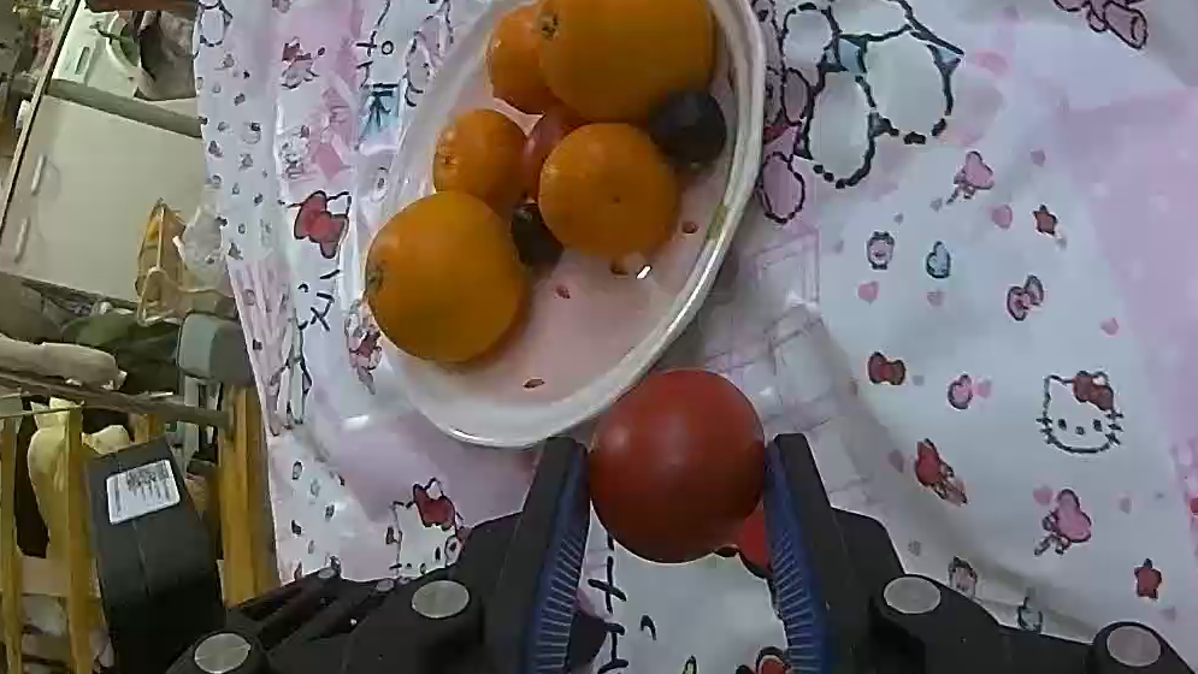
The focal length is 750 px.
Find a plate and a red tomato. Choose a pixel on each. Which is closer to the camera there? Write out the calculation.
Plate: pixel (595, 331), depth ≈ 25.4 cm
Red tomato: pixel (682, 450), depth ≈ 11.5 cm
Compare the depths: 11.5 < 25.4
Answer: red tomato
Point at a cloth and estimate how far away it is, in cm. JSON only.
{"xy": [1197, 255], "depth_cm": 13.1}
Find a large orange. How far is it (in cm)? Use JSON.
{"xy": [621, 16], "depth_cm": 21.7}
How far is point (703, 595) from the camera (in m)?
0.20
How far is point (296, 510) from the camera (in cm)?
34.7
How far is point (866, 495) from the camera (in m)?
0.17
